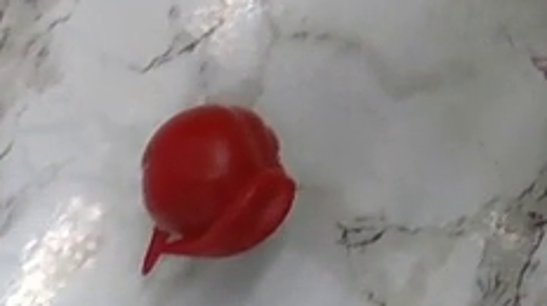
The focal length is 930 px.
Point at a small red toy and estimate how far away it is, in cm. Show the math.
Position in the image: (220, 194)
Opposite edges: (195, 109), (224, 255)
Size in the image = √((224 - 195)² + (255 - 109)²) = 149 px
Physical size ≈ 3.4 cm
Distance from the camera = focal length × physical size / size in the image = 930 × 3.4 / 149 = 21.2 cm
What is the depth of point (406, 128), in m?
0.254
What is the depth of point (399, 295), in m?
0.257
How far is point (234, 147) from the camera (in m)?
0.206
